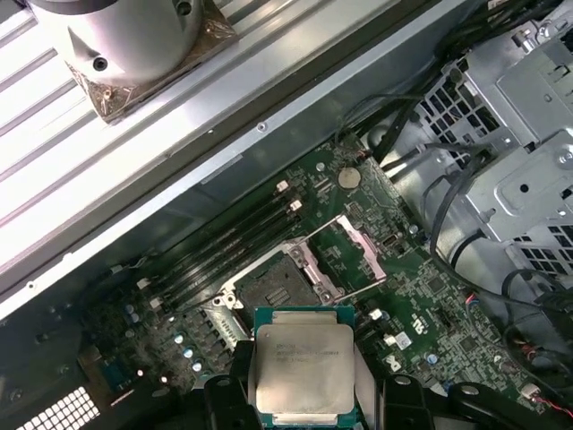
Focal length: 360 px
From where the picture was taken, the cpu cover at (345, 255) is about 32 cm away.
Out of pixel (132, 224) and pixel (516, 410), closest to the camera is pixel (516, 410).
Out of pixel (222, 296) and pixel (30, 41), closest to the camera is pixel (222, 296).
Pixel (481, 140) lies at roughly 28 cm from the camera.
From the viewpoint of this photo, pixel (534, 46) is 24 cm away.
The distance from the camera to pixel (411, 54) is 25 cm.
